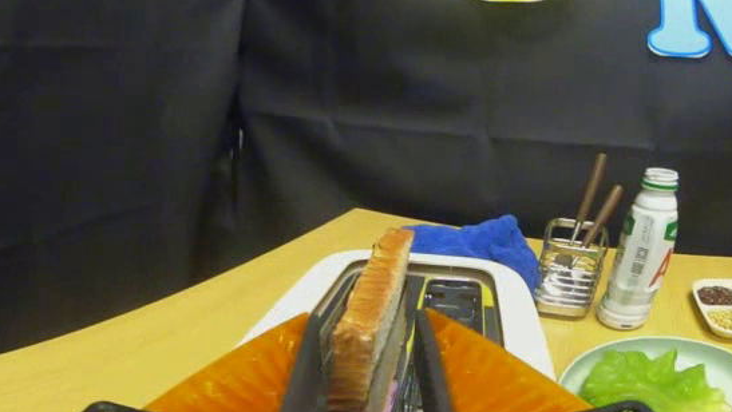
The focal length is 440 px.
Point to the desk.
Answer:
[146, 356]

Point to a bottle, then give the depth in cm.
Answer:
[643,248], 38.6 cm

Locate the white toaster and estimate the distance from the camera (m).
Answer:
(439, 286), 0.223 m

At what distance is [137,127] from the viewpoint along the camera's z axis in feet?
2.564

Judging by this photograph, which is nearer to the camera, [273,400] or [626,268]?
[273,400]

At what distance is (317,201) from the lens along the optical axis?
974 mm

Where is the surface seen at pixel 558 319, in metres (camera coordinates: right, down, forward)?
(0.218, 0.156, 0.458)

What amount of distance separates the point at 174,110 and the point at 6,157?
1.293ft

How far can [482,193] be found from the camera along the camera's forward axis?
79.3 centimetres

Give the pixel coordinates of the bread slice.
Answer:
[370,313]

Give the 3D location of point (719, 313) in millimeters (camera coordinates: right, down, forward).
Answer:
(415, 170, 382)

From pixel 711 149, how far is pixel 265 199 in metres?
0.957

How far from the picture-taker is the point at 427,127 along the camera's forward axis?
811 millimetres

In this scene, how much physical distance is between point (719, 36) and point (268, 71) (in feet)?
3.096

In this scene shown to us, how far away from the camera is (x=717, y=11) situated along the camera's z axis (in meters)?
0.487

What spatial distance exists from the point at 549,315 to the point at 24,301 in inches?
33.97

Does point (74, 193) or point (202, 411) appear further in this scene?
point (74, 193)

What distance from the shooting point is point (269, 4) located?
903 millimetres

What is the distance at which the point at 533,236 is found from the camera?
76.3 centimetres

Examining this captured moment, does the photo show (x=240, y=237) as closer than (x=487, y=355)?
No

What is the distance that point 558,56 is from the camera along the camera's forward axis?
0.662 meters
